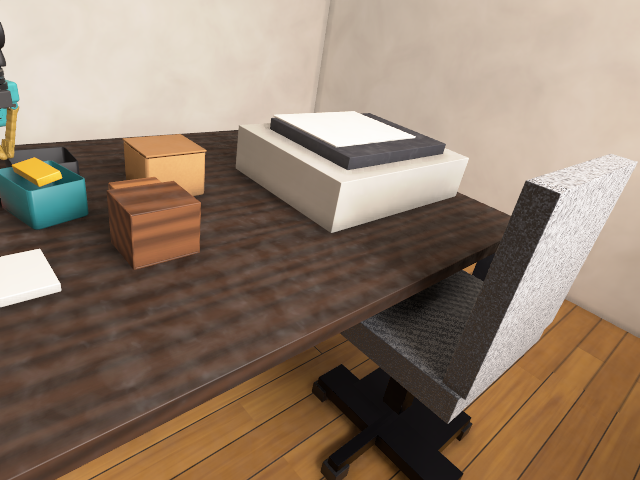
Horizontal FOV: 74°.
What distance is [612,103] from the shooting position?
6.807ft

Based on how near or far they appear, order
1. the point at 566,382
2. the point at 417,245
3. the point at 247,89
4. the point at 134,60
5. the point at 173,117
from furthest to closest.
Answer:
the point at 247,89 → the point at 173,117 → the point at 134,60 → the point at 566,382 → the point at 417,245

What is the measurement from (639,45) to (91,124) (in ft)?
9.375

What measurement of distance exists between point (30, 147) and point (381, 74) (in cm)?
235.9

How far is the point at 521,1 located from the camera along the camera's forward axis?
2.267 m

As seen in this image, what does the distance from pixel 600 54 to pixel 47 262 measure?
244.5 centimetres

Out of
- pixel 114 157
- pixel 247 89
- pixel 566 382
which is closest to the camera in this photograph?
pixel 114 157

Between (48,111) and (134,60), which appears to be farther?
(134,60)

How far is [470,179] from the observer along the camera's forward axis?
270.6 cm

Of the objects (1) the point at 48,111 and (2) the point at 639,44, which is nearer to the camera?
(2) the point at 639,44

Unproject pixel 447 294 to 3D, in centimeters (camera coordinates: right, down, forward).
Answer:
(37.5, 16.0, 125.7)

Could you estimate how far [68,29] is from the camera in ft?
7.275

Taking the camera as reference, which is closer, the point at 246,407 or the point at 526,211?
the point at 526,211

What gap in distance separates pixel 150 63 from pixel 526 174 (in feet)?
7.569

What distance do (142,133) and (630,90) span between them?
2690 mm

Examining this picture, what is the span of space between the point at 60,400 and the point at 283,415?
3.320 feet

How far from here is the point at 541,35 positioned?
2.233m

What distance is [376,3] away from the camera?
292.3cm

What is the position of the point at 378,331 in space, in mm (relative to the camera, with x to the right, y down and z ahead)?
(145, 227, 1061)

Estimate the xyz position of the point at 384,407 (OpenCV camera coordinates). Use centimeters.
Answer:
(22.1, 57.4, 146.3)

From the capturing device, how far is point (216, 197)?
1.167 metres

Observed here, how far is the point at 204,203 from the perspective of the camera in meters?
1.124

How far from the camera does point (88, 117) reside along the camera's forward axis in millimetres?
2470
